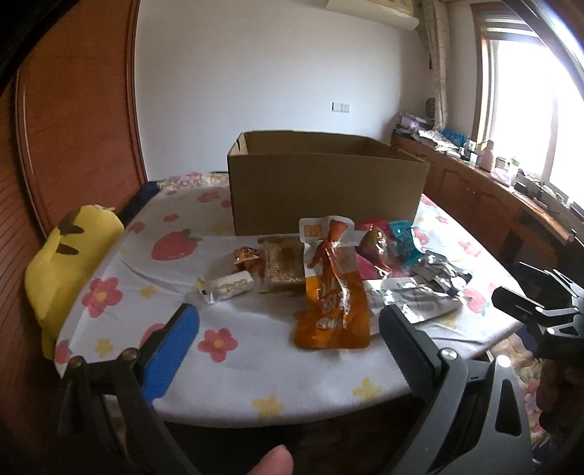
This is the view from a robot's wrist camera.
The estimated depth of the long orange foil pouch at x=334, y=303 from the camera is 8.0 inches.
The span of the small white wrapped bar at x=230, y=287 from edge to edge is 1.0 inches.
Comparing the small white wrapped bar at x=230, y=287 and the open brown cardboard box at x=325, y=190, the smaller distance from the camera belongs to the small white wrapped bar.
